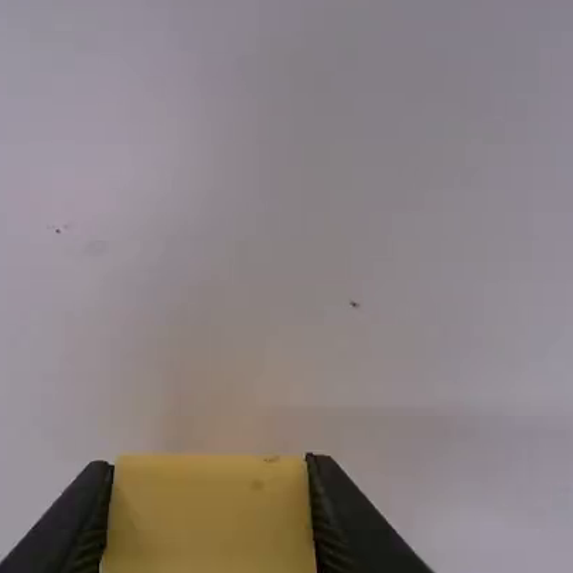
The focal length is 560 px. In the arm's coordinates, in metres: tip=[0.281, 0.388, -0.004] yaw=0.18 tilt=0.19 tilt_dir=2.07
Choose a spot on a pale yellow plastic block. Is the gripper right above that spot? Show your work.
Pale yellow plastic block: at (208, 522)
Spot straight below the gripper: (216, 490)
Gap right in the picture: about -0.001 m
Gap up in the picture: about 0.002 m
Picture right, in the arm's axes = (cos(yaw), sin(yaw)) = (cos(0.18), sin(0.18)) = (0.984, 0.179)
Picture up, in the arm's axes = (-sin(yaw), cos(yaw)) = (-0.179, 0.984)
Move = gap right * picture right + gap up * picture up = -0.001 * (0.984, 0.179) + 0.002 * (-0.179, 0.984) = (-0.001, 0.002) m
Goal = tip + move = (0.281, 0.388) + (-0.001, 0.002) = (0.280, 0.390) m
Distance to move = sqrt((-0.001)^2 + 0.002^2) = 0.002 m
Lined up (within 0.02 m)? 0.002 < 0.02, so yes
